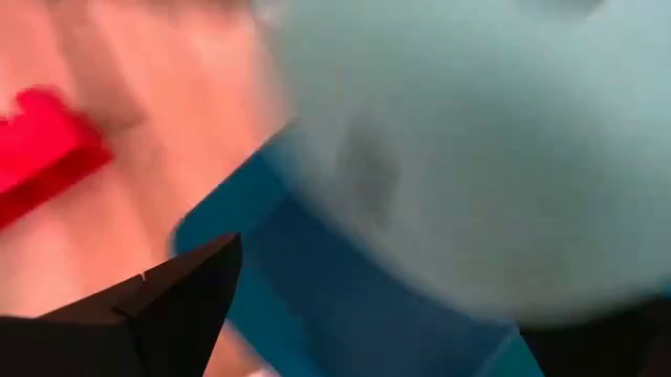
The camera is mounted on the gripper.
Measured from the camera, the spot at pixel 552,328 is 8 centimeters away.
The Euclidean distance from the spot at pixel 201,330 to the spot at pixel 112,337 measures 3 centimeters.
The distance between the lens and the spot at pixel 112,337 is 5 centimeters.
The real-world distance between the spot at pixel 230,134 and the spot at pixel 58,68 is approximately 14 centimeters.
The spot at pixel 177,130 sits 24 centimeters from the camera.
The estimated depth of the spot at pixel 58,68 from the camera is 25 centimeters.
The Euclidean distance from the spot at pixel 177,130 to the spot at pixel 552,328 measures 24 centimeters.
